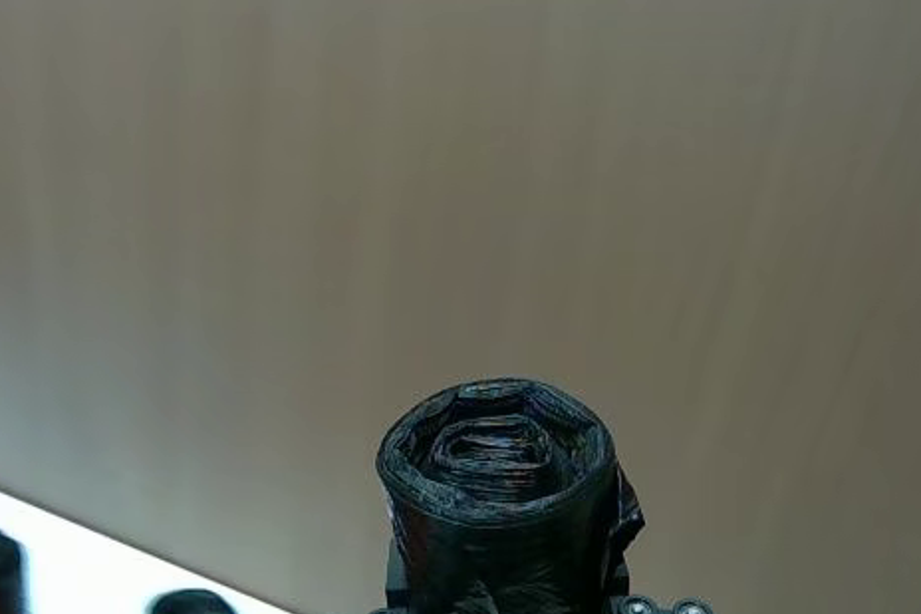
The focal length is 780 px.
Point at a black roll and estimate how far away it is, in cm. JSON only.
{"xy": [515, 509], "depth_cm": 12.2}
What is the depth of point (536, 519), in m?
0.122
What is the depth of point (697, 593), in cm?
45.3
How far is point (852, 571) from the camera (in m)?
0.419
